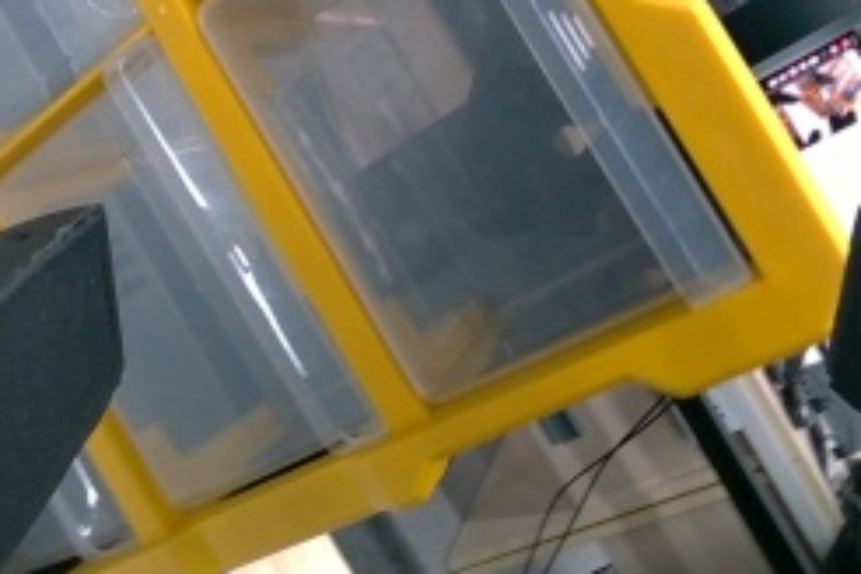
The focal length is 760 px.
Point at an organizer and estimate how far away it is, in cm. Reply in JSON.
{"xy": [236, 397], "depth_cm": 21.0}
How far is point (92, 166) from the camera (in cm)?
21.4
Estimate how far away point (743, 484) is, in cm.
97.1
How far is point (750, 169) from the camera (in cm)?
14.5
